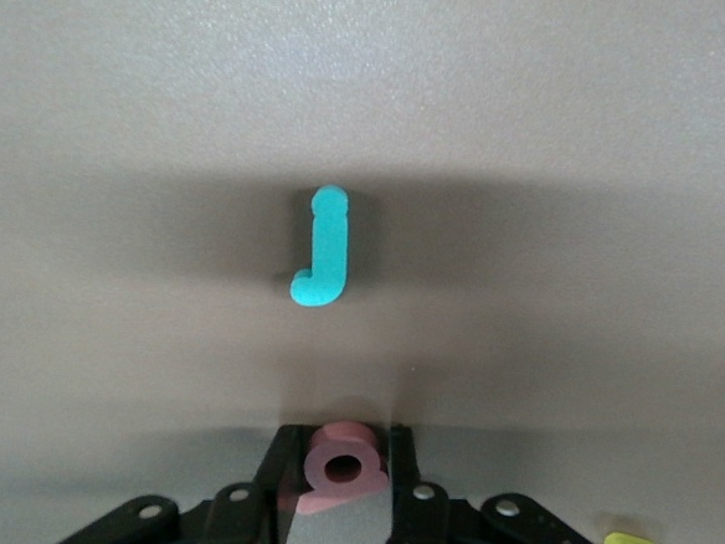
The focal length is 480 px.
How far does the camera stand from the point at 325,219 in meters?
0.127

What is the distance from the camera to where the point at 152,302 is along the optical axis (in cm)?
14.0

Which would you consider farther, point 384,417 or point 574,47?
point 384,417

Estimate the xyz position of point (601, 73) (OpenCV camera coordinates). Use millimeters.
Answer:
(63, -52, 125)

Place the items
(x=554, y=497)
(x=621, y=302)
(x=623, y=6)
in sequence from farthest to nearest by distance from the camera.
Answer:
1. (x=554, y=497)
2. (x=621, y=302)
3. (x=623, y=6)

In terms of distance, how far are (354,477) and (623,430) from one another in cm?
9.1

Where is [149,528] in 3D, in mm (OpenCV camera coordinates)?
(-46, 55, 103)

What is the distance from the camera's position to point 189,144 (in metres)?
0.128

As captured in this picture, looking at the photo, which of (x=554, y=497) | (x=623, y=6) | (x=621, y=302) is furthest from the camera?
(x=554, y=497)

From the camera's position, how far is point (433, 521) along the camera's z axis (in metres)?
0.104

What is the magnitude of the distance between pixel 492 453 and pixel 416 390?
0.036 m

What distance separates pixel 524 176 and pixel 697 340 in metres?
0.079

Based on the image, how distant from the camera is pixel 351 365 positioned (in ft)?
0.485

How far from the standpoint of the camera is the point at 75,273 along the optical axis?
0.137 meters

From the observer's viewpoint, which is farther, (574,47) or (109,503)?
(109,503)

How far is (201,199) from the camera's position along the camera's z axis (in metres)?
0.132

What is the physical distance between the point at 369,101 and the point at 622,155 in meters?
0.072

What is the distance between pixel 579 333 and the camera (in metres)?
0.147

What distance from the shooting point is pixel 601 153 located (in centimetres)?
13.1

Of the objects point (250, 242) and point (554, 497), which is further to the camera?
point (554, 497)

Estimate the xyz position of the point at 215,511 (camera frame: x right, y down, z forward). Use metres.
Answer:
(-0.034, 0.055, 0.111)

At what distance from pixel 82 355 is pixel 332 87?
4.21 inches

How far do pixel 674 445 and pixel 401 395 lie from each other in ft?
0.317
